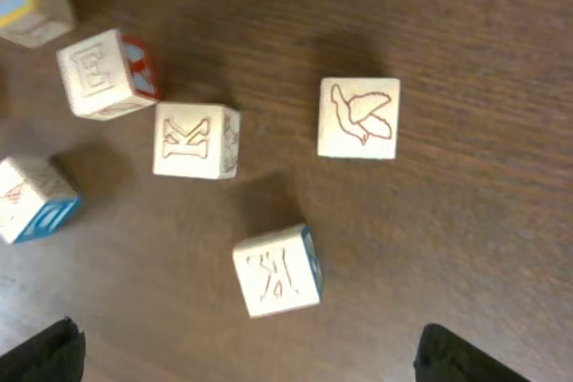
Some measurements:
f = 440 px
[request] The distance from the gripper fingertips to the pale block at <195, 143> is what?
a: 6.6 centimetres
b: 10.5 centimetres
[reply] b
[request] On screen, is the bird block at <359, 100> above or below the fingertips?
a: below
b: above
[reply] b
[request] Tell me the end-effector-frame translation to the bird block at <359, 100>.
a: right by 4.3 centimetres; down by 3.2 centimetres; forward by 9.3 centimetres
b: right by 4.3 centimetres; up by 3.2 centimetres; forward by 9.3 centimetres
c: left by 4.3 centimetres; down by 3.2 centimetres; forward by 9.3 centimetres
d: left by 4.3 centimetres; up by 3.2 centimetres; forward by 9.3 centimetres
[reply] b
